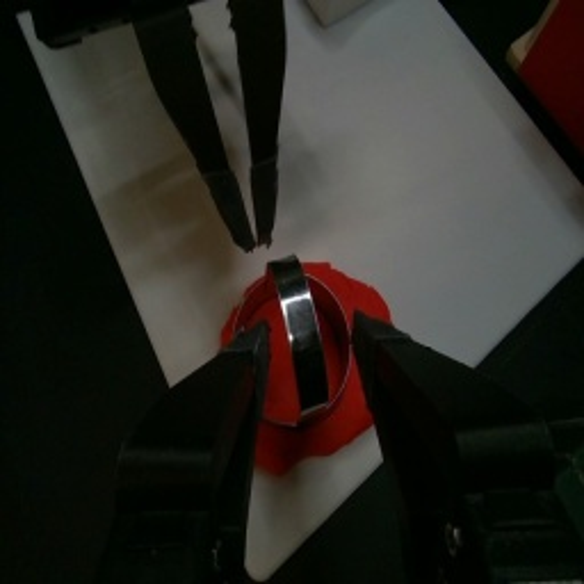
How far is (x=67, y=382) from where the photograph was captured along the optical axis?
190mm

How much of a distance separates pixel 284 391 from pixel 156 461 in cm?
11.0

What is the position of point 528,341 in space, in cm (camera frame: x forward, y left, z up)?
(20.5, -13.5, -2.2)

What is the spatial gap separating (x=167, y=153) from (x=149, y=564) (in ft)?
0.667

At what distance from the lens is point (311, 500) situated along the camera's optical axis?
0.177 m

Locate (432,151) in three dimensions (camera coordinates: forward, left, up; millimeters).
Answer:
(235, -91, 69)

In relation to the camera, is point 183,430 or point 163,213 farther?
point 163,213

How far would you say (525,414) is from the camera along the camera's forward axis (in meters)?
0.075

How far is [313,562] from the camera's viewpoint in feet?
0.557

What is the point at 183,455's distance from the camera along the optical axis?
7.2 cm

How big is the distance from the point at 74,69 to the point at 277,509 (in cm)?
25.2

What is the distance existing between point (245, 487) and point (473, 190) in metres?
0.200

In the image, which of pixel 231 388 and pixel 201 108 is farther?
pixel 201 108

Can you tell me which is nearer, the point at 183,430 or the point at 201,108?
the point at 183,430

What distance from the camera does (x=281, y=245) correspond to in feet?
0.703

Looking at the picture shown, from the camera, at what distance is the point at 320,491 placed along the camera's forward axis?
0.178m

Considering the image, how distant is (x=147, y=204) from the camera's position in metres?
0.220

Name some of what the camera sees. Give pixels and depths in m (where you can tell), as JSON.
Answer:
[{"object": "white sheet", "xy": [434, 160], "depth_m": 0.233}, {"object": "metal ring cutter", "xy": [293, 334]}]
